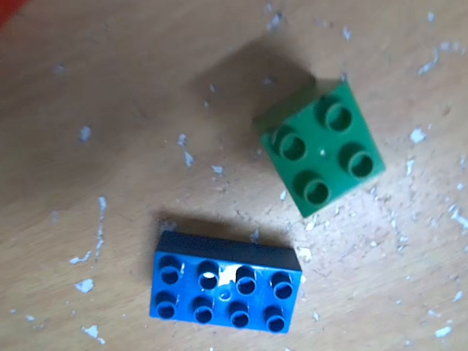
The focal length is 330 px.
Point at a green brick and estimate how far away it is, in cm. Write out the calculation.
Location: (316, 137)
Endpoints: (276, 168), (363, 118)
Apparent span = sqrt((363 - 276)^2 + (168 - 118)^2) = 100 px
Real span ≈ 3.1 cm
Distance = focal length * real span / apparent span = 330 * 3.1 / 100 = 10.2 cm
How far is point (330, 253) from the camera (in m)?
0.161
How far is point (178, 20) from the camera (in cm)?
12.5
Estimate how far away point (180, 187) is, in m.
0.146
